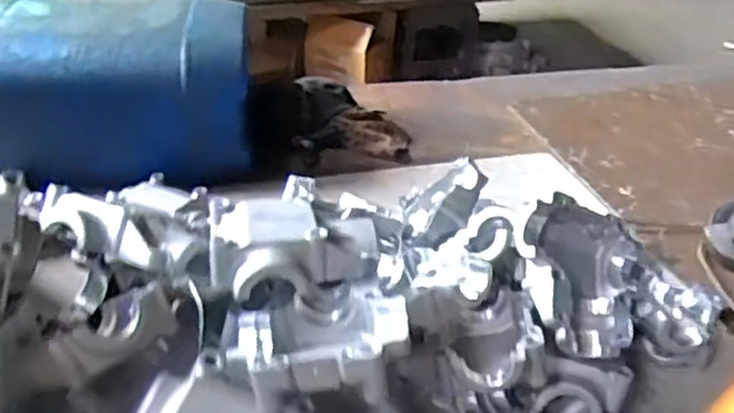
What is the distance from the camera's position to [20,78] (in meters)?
0.989

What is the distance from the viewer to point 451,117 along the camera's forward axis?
136.4 cm

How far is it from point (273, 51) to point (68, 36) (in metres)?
1.274

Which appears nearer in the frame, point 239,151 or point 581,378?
point 581,378

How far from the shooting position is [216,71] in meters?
1.043

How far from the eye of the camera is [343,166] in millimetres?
1215

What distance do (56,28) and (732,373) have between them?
3.164 ft

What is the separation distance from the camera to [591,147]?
47.16 inches

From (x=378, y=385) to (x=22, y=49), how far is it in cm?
73.7

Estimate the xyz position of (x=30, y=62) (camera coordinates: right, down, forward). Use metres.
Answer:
(-0.452, -0.193, 0.985)

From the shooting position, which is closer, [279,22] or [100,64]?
[100,64]

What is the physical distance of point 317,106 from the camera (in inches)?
48.67

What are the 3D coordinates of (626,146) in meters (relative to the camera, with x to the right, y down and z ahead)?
(0.423, -0.098, 1.195)

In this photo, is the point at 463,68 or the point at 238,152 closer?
the point at 238,152

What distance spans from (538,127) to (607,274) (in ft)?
1.916

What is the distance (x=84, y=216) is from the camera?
649mm

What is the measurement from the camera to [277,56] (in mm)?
2267

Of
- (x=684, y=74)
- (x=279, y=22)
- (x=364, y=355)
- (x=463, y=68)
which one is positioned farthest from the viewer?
(x=463, y=68)

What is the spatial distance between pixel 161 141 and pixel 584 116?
28.59 inches

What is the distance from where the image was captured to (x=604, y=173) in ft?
3.753

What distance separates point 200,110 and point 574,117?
648 millimetres

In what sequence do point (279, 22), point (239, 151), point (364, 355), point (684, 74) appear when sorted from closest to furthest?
1. point (364, 355)
2. point (239, 151)
3. point (684, 74)
4. point (279, 22)

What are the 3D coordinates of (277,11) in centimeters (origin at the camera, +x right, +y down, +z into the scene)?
(-27.1, -59.4, 223.1)
